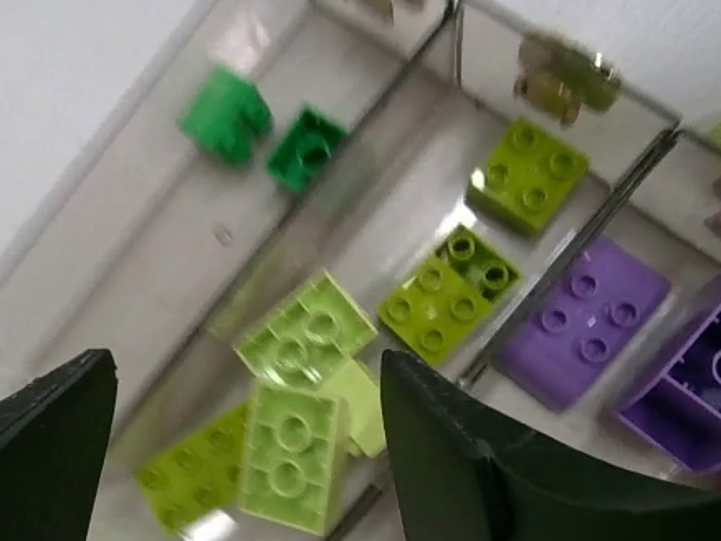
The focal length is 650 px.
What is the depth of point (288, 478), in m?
0.223
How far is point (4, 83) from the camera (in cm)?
32.9
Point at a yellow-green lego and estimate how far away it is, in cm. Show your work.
Position in the image: (190, 478)
Opposite edges: (187, 438), (228, 504)
Apparent size = √((228 - 187)² + (504 - 438)²) = 78 px
True size ≈ 3.0 cm
Depth = focal length · true size / apparent size = 650 · 3.0 / 78 = 25.0 cm
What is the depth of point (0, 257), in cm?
31.6
